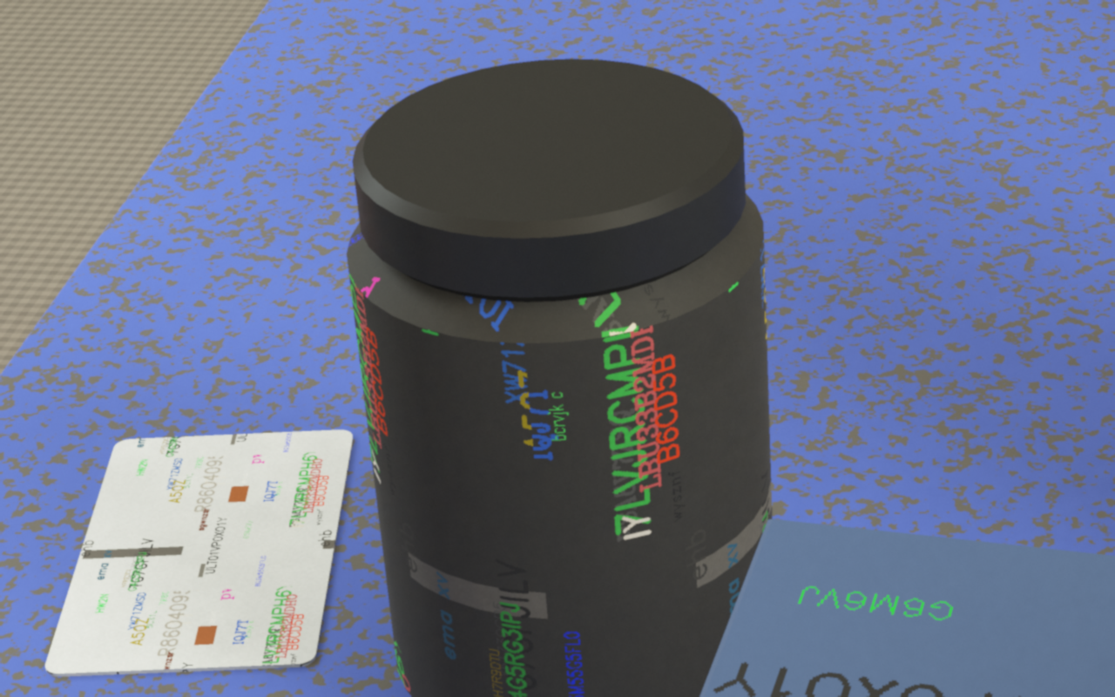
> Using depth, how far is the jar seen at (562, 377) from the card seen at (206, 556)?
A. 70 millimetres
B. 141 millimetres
B. 141 millimetres
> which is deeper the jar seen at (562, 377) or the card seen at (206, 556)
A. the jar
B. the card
B. the card
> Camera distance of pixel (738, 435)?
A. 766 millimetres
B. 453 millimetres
B. 453 millimetres
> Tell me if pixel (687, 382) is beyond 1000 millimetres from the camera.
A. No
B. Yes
A. No
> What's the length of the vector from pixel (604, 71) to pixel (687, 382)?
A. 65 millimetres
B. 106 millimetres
A. 65 millimetres
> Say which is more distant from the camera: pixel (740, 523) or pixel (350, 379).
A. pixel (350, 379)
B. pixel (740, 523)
A. pixel (350, 379)
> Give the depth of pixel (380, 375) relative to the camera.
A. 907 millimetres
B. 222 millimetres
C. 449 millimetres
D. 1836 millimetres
C. 449 millimetres
